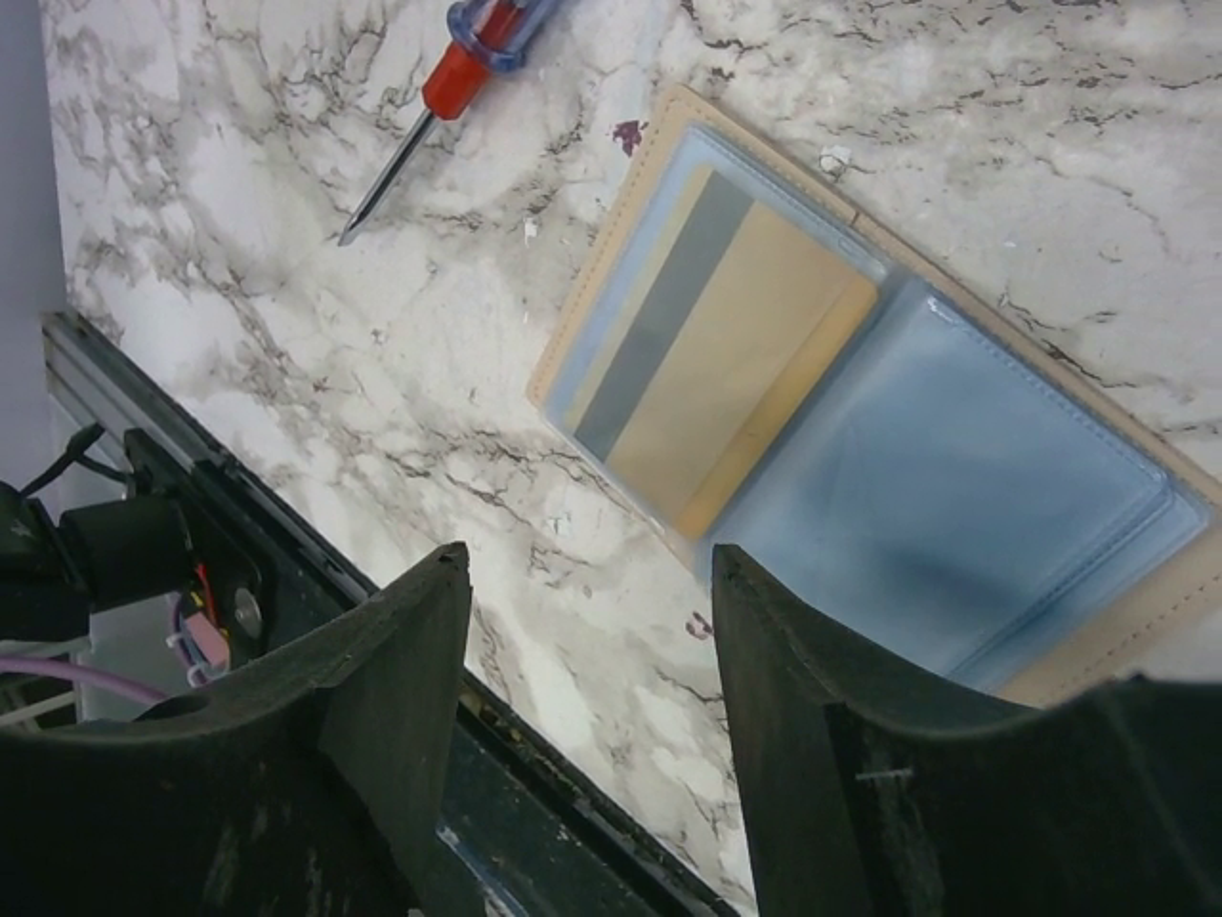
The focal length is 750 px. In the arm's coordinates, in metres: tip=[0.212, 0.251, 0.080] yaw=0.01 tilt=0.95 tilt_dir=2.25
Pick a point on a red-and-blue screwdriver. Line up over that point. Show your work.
Red-and-blue screwdriver: at (489, 29)
Spot straight below the gripper: (744, 506)
Offset right in the picture ≈ -0.073 m
Offset up in the picture ≈ 0.128 m
Picture right, in the arm's axes = (cos(yaw), sin(yaw)) = (cos(0.01), sin(0.01)) = (1.000, 0.010)
Picture up, in the arm's axes = (-sin(yaw), cos(yaw)) = (-0.010, 1.000)
Move = offset right · picture right + offset up · picture up = -0.073 · (1.000, 0.010) + 0.128 · (-0.010, 1.000) = (-0.074, 0.127) m
Target = tip + move = (0.212, 0.251) + (-0.074, 0.127) = (0.138, 0.378) m
Distance to move = √((-0.074)² + 0.127²) = 0.147 m
Lined up before the move (within 0.02 m)? 0.147 ≥ 0.02, so no
